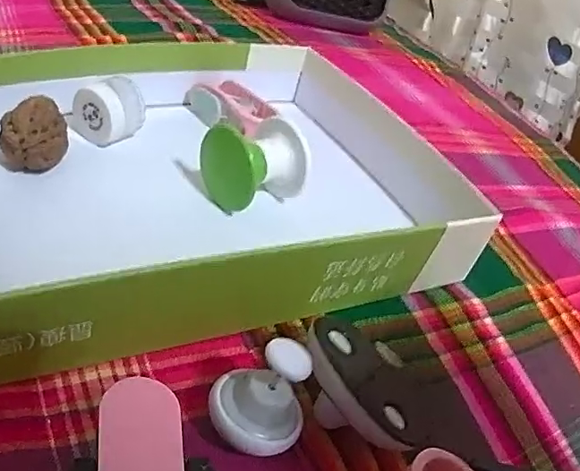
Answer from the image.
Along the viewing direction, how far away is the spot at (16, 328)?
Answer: Roughly 11.6 centimetres.
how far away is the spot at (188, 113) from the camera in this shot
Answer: 26.6 centimetres from the camera.
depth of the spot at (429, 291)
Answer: 21.3 centimetres.
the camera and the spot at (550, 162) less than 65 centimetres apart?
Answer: yes
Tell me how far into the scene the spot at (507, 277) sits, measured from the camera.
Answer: The depth is 24.0 centimetres.
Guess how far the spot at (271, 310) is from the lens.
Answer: Somewhere near 16.6 centimetres.
